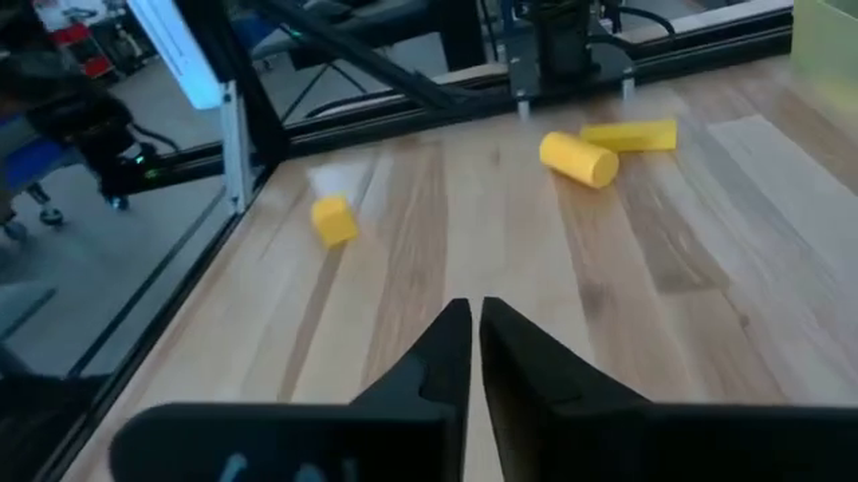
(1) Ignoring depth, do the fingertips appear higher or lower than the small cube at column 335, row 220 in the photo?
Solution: Lower
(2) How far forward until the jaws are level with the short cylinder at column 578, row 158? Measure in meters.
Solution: 0.25m
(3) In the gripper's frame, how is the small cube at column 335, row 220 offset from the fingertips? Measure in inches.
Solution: Left 4in / down 2in / forward 10in
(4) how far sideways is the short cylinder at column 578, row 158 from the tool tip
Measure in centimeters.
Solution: Right 10cm
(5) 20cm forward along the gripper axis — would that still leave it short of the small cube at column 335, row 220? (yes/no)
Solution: Yes
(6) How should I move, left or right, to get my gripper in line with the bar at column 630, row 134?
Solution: Right
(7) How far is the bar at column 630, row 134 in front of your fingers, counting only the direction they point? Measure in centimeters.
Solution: 28cm
